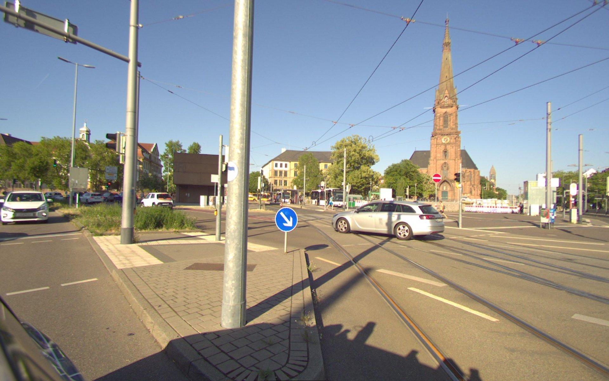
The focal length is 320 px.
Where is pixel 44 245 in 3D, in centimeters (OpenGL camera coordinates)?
(-733, -156, -908)

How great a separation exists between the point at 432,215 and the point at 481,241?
2767 millimetres

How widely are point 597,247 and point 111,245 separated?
53.4ft

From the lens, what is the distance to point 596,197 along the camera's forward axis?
5787 cm

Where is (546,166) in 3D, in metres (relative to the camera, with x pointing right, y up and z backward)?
(15.51, 1.40, -19.85)

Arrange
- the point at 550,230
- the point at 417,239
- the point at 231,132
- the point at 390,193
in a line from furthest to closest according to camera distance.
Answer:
the point at 390,193
the point at 550,230
the point at 417,239
the point at 231,132

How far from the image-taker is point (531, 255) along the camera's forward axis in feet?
30.4

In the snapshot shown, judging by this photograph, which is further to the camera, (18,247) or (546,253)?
(546,253)

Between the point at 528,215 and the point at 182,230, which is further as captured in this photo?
the point at 528,215

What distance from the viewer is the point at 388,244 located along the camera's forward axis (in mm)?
10875

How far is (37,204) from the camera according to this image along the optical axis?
14.8 m

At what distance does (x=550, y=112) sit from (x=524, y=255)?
1522cm

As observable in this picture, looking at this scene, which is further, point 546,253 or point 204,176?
point 204,176

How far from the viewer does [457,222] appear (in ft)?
38.1

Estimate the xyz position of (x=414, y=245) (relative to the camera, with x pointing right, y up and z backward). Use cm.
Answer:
(391, -185, -1080)

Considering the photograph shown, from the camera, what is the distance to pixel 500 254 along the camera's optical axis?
9249 mm

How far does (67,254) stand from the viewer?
7636 millimetres

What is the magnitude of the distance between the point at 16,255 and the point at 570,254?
1486 cm

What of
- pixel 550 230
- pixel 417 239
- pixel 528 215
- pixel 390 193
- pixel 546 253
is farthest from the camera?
pixel 390 193

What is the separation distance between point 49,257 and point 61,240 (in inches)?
124

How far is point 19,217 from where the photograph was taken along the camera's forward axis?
14113 millimetres

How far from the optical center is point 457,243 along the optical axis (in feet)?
37.5

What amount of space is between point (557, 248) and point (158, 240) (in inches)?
531
